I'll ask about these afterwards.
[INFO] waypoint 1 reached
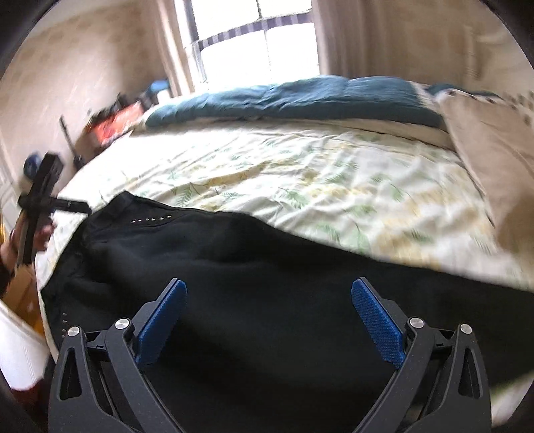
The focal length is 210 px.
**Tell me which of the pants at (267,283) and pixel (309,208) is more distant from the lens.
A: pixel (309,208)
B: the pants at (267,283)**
A

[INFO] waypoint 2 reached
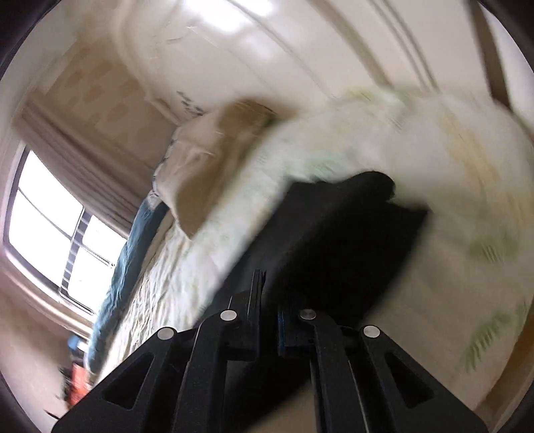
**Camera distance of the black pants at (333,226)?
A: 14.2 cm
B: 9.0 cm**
B

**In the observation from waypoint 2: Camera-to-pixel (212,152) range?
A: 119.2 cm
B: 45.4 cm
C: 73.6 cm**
B

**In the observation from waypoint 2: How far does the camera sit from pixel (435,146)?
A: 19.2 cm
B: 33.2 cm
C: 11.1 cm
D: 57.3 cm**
C

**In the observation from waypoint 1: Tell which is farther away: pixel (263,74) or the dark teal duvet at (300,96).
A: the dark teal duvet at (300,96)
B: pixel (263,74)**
B

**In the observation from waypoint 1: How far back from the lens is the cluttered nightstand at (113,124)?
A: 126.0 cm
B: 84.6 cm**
A

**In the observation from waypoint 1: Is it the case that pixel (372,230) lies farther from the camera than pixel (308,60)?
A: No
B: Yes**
A

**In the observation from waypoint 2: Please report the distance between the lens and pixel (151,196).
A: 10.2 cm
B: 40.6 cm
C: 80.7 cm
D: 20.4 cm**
C

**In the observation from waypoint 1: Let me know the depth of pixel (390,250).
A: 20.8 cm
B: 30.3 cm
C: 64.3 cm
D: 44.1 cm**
A

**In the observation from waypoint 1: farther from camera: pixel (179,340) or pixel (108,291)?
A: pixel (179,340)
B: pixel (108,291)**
B

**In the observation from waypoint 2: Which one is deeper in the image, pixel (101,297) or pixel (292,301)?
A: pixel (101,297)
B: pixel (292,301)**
A

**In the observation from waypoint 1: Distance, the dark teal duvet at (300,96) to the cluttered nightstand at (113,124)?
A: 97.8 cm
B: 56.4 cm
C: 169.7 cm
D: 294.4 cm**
C

